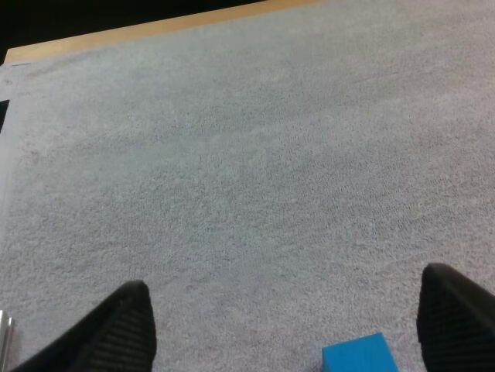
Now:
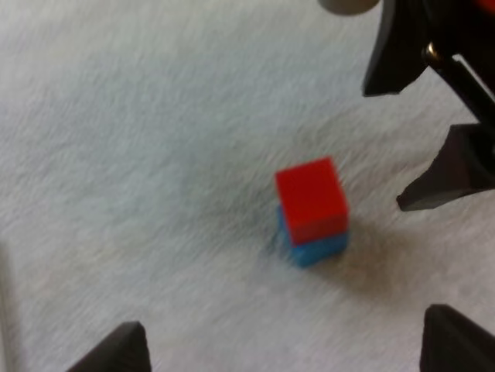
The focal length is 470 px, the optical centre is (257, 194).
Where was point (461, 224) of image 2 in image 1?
out of view
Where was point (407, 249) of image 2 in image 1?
out of view
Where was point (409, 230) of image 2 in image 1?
out of view
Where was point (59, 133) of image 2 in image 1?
[108, 233]
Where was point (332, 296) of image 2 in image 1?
out of view
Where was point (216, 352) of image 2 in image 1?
out of view
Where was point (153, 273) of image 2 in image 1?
out of view
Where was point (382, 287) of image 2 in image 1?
out of view
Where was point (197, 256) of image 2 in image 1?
out of view
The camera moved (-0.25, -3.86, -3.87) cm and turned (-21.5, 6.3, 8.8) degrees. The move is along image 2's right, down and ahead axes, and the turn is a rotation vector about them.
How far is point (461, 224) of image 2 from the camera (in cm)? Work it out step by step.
In image 1: out of view, so can't triangulate
Depth by eye ≈ 36.5 cm
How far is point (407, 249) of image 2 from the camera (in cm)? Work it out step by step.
In image 1: out of view, so can't triangulate
Depth by eye ≈ 35.5 cm
